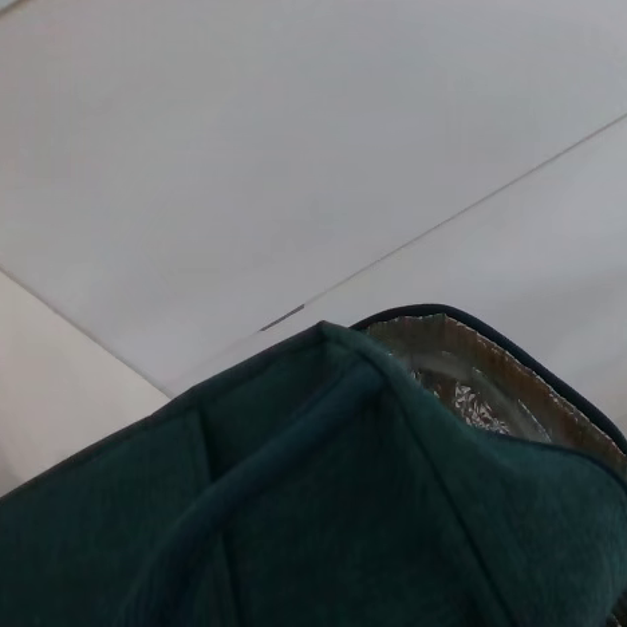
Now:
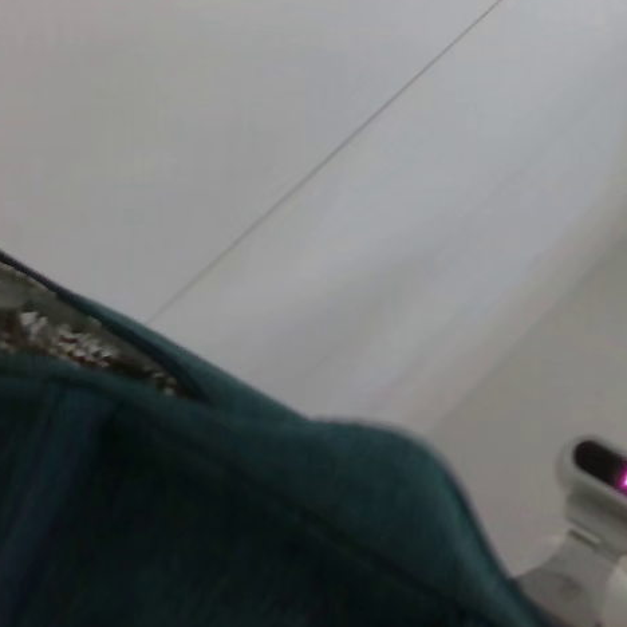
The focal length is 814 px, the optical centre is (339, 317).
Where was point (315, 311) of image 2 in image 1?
[501, 303]
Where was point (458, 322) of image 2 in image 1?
out of view
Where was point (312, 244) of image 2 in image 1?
[520, 235]
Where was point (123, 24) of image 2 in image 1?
out of view
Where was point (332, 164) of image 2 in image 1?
[567, 157]
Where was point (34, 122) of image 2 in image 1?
[306, 62]
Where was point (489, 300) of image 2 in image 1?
out of view
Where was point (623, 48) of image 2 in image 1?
out of view
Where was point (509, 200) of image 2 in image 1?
out of view
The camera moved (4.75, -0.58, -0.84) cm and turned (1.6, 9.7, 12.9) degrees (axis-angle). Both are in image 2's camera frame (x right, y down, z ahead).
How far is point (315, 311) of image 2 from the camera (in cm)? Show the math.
Match in image 1: (501, 303)
Lens distortion: small
Corrected for the turn = (501, 303) rotated by (-1.6, -9.7, -12.9) degrees = (358, 306)
Shift in x = 358 − 315 = 43 px
Pixels from centre = 358 − 339 = 19 px
Depth = (focal length × move right − pixels from centre × move ahead) / shift = (814 × 4.75 − 19 × (-0.84)) / 43 = (3866.5 − (-15.96)) / 43 = 3882.46 / 43 = 90.3 cm
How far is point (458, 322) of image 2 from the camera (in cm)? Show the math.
Match in image 1: out of view, so can't triangulate
Depth by eye ≈ 134.9 cm
